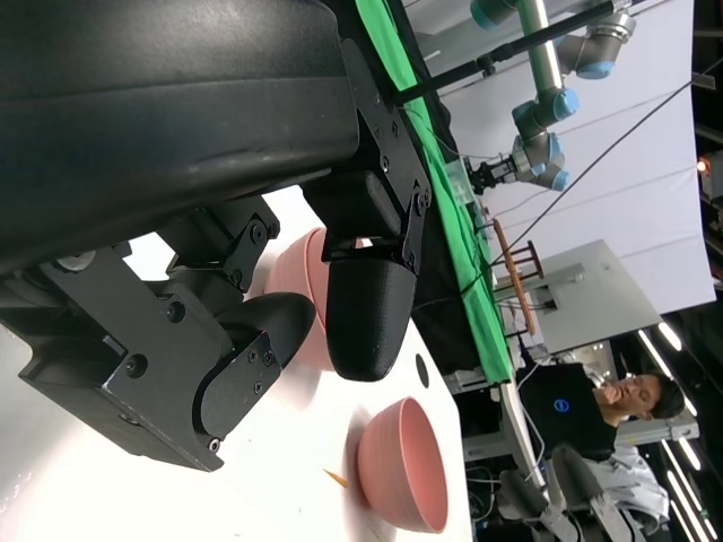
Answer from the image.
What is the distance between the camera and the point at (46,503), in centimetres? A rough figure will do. around 17 cm
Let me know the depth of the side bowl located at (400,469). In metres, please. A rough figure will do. around 0.38 m
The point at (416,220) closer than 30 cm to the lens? yes
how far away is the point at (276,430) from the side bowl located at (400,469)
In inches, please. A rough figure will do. around 5 in
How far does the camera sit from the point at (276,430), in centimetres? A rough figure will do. around 33 cm
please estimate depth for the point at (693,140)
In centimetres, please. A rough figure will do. around 216 cm
